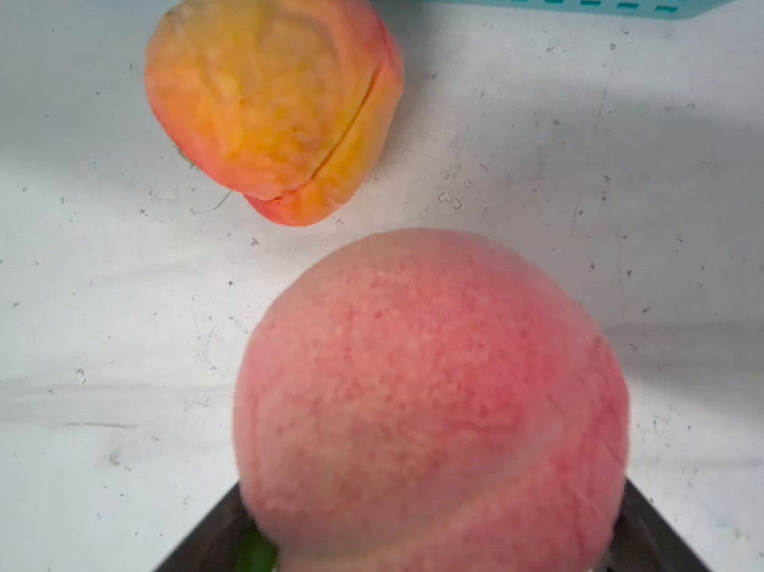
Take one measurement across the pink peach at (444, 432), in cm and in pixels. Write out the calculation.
Physical size ≈ 6.7 cm
Edge pixels: (233, 432), (628, 432)
Apparent size = 628 - 233 = 395 px
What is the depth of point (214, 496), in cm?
19.2
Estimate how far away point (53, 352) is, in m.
0.21
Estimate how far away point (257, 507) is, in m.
0.07
